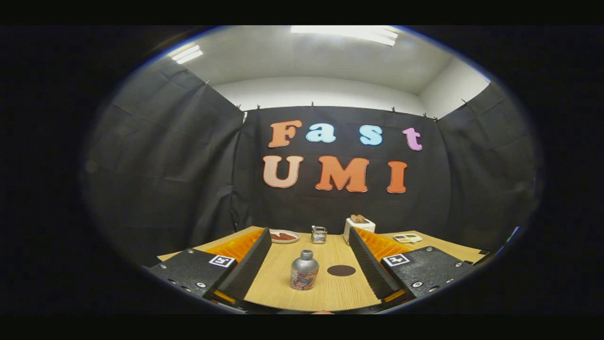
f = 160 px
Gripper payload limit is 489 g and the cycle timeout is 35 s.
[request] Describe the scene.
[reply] A fisheye view shows a gripper's two jaws over a light wooden table with a silver bottle, a dark round disc and a few other items on it. Black curtains surround the table, and colourful letters on the back one spell "Fast UMI". Lights shine from the pale ceiling above.
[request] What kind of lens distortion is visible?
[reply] Fisheye distortion
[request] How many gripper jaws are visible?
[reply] Two
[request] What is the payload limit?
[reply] 489 g
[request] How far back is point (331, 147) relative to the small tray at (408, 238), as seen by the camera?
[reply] 412 mm.
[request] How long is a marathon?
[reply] A marathon is about 42.2 kilometres long.
